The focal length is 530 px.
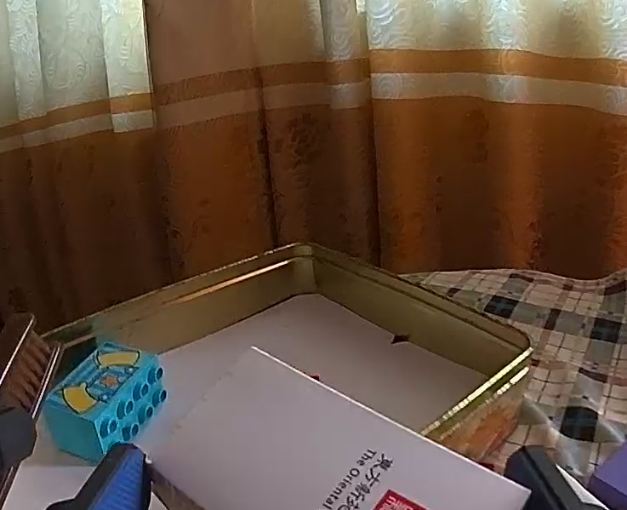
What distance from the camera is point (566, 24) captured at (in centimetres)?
56.2

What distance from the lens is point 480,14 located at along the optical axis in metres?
0.578

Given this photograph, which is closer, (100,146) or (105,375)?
(105,375)

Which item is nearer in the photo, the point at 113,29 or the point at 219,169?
the point at 219,169

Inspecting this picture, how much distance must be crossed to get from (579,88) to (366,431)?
595mm

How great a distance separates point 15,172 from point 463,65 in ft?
3.401

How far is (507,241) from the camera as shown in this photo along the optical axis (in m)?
0.642

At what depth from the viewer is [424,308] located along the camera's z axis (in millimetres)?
310

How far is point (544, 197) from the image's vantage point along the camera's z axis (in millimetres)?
624

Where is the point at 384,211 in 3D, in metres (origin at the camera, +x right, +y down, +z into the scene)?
(0.096, -0.060, 0.712)

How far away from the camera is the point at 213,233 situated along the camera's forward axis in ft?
2.541

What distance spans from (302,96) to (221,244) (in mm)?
251

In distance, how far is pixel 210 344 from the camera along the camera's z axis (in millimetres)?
343

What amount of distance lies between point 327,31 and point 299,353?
49.5cm

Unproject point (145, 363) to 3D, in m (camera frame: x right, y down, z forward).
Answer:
(-0.092, 0.058, 0.271)

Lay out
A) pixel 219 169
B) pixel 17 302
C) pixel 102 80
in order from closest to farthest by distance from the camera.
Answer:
pixel 219 169 → pixel 102 80 → pixel 17 302

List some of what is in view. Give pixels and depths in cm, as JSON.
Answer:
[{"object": "white booklet", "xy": [344, 489], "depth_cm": 9.6}]

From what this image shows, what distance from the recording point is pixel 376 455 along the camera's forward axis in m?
0.101
